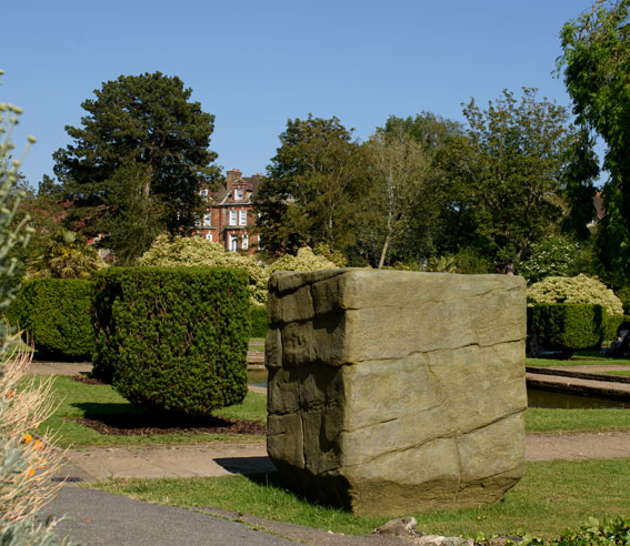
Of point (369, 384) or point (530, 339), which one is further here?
point (530, 339)

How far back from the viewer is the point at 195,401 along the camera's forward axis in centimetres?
1115

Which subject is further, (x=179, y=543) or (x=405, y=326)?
(x=405, y=326)

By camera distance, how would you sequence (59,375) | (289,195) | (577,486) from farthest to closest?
(289,195)
(59,375)
(577,486)

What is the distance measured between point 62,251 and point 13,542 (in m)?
23.7

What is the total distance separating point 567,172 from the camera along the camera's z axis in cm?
2840

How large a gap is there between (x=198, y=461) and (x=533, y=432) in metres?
5.44

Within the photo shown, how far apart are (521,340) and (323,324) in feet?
6.40

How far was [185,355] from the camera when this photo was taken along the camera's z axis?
36.4 feet

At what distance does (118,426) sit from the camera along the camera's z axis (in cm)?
1185

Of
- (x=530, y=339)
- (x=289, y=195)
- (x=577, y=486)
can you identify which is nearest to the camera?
(x=577, y=486)

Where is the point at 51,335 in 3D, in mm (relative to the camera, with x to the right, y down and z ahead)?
(-6723, 1612, 21300)

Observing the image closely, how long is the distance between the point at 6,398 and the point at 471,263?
147 ft

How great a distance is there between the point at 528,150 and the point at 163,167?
25.3m

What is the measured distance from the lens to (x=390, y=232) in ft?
175

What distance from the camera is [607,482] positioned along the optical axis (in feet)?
28.3

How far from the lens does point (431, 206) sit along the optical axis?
2162 inches

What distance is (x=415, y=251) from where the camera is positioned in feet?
187

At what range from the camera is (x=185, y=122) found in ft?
194

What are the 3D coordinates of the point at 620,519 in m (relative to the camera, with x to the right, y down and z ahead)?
(2.16, 1.75, 5.66)

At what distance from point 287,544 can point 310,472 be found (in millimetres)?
1591

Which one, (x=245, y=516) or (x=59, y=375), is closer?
(x=245, y=516)

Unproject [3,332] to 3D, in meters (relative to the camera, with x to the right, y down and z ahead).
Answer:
(-0.98, 0.19, 2.64)
